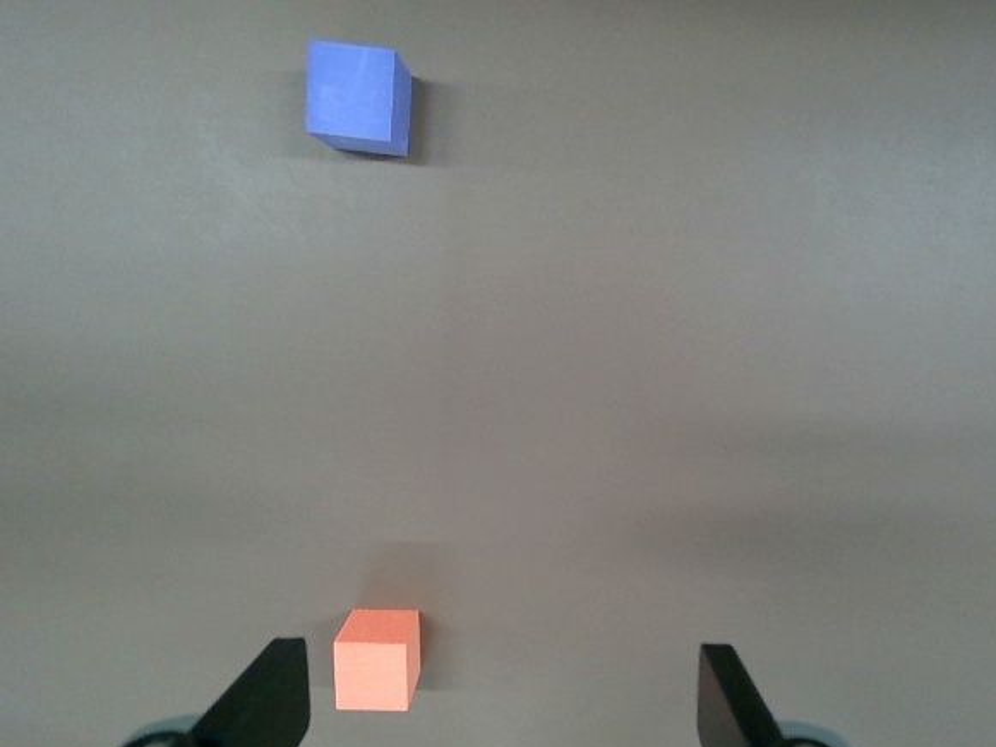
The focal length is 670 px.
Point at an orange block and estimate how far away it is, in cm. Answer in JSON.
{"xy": [379, 641], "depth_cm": 54.9}
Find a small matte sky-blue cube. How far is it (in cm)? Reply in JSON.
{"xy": [360, 84], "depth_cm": 45.1}
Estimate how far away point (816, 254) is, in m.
0.543
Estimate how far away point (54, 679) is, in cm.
60.3
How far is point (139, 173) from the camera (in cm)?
51.8
